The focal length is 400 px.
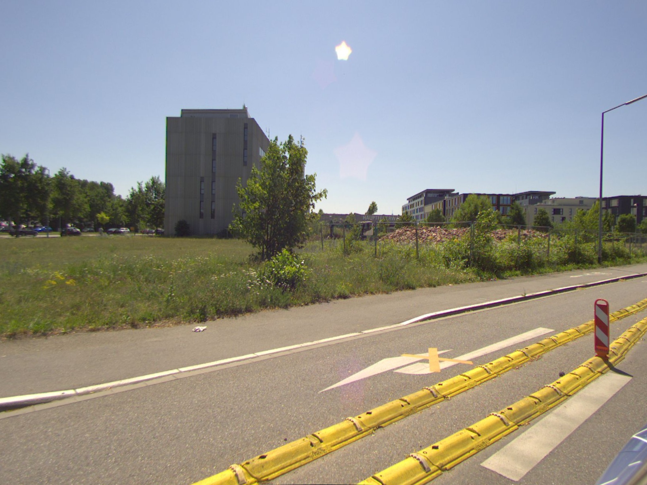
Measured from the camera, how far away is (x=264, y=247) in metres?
16.5

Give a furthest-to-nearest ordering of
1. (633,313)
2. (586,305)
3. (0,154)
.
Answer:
(0,154) → (586,305) → (633,313)

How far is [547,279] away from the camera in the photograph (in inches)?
551

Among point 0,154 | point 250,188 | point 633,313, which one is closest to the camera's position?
point 633,313

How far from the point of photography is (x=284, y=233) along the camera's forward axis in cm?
1611

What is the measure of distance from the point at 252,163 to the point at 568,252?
16.2 meters

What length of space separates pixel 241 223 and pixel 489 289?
9.86 metres

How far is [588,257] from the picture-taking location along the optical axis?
21.7 m

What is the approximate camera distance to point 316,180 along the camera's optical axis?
55.7 feet

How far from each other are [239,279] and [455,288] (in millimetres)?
6089

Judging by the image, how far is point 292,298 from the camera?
8499 millimetres

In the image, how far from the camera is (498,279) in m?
13.7

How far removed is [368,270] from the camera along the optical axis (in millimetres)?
13111

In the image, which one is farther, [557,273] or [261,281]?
[557,273]

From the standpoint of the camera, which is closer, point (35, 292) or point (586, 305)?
point (35, 292)

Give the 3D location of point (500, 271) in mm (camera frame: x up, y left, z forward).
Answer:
(-1046, -6691, 15235)

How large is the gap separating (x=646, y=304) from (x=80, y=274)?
13951 mm

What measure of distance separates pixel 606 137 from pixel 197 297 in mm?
24000

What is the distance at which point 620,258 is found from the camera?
79.6 ft

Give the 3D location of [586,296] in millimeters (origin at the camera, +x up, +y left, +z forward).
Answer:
(-1394, -7051, 10784)

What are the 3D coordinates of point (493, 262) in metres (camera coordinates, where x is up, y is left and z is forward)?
(-0.72, -6.62, 15.61)

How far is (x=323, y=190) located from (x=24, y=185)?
51.8 meters

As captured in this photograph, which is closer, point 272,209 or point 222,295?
point 222,295
